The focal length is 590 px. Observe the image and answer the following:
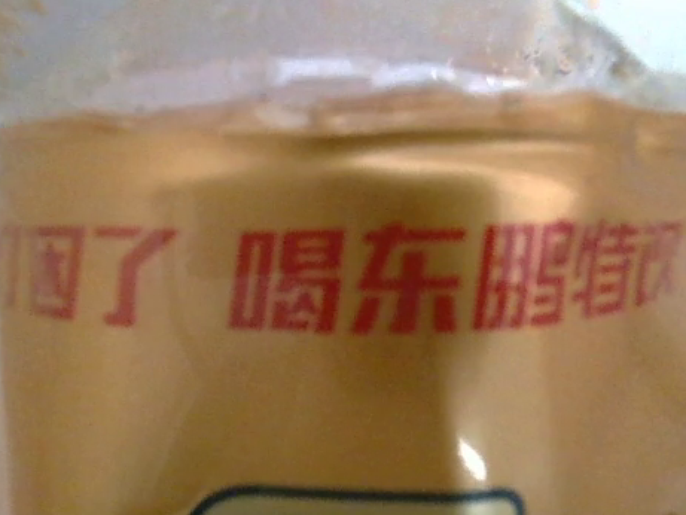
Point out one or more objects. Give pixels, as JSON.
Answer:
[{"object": "amber bottle", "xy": [344, 371]}]

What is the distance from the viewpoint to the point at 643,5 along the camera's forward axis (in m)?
0.20

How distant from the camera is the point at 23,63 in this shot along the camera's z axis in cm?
27.1

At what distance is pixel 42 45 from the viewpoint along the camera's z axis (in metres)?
0.26

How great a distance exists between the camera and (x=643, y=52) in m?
0.22

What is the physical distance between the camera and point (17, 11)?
249 millimetres
